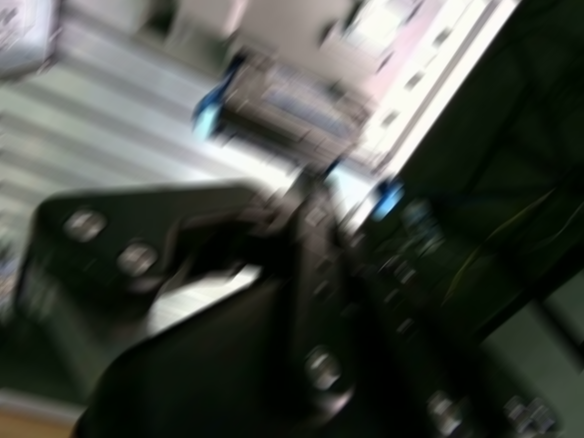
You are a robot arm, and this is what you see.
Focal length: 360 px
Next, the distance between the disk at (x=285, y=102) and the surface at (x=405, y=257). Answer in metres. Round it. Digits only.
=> 1.35
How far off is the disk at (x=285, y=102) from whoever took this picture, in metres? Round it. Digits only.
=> 0.22
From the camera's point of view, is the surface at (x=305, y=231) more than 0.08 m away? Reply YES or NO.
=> YES.
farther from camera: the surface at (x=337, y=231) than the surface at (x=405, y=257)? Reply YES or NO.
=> NO.
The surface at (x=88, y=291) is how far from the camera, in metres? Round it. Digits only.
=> 0.07
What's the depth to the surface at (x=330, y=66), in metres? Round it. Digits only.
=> 0.31
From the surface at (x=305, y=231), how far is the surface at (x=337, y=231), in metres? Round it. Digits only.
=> 0.02
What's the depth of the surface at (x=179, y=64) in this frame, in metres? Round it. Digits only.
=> 0.31
